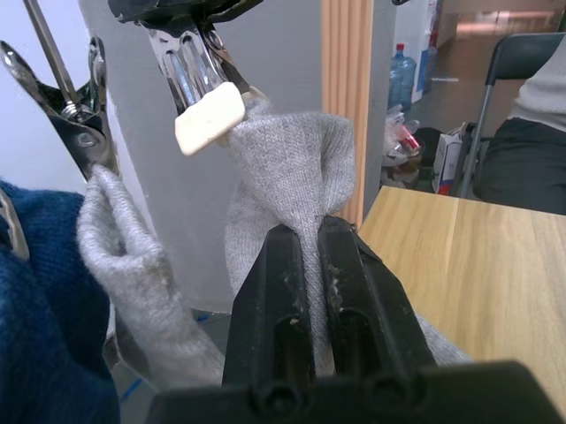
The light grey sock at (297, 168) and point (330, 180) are 15 mm apart.
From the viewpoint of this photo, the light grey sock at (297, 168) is 87 mm away.
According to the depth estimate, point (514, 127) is 878 mm from the camera.
